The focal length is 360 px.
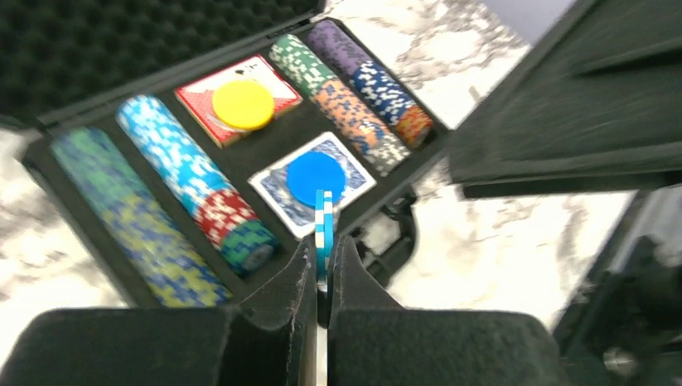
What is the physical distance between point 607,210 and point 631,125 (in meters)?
0.492

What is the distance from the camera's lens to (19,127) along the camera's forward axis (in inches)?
10.67

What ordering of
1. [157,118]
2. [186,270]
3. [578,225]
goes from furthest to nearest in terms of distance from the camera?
[578,225], [157,118], [186,270]

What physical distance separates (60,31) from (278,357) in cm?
36.4

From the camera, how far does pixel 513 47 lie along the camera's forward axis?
0.577m

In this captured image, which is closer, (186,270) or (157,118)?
(186,270)

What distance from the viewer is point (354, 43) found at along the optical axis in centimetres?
39.0

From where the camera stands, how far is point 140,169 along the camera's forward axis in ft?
0.934

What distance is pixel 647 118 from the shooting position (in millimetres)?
73

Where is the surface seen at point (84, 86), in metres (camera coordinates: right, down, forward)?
(-0.216, -0.090, 0.305)

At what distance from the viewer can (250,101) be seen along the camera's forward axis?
30.9 centimetres

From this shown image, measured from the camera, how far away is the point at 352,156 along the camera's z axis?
33.2 cm

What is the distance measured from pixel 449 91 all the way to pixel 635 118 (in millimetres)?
445

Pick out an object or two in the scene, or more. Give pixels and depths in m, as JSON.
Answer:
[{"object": "light-blue chip", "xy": [324, 222], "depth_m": 0.134}]

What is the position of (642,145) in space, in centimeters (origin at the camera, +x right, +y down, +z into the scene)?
(6.3, -1.0, 7.3)

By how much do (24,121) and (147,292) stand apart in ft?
0.539

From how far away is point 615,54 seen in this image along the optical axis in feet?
0.253

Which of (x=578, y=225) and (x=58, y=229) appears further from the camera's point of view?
(x=578, y=225)
